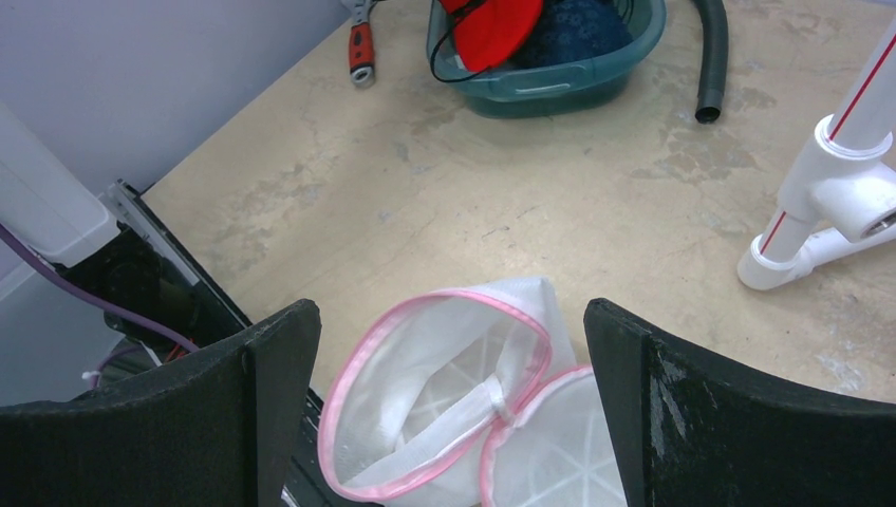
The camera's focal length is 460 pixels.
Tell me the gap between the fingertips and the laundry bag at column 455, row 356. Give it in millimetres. ~237 mm
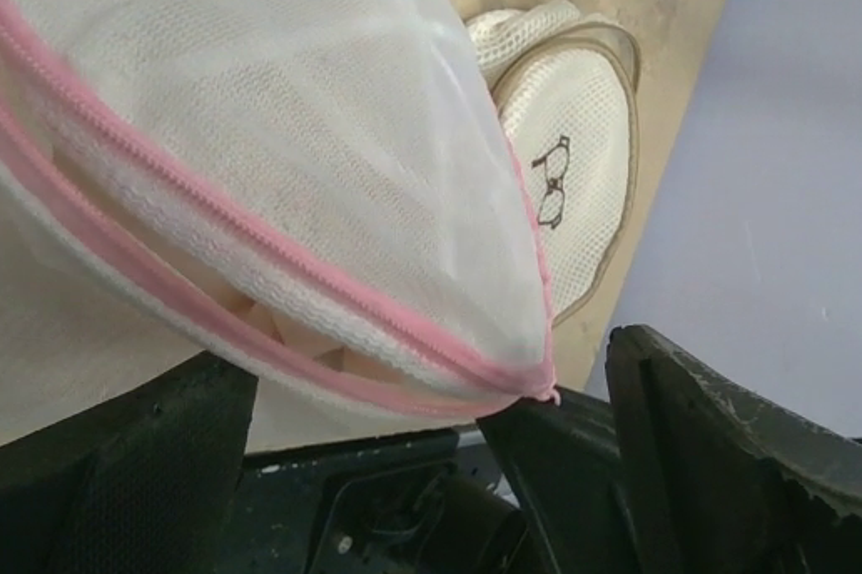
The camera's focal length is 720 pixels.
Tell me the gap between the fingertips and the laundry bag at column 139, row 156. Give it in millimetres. ~73 mm
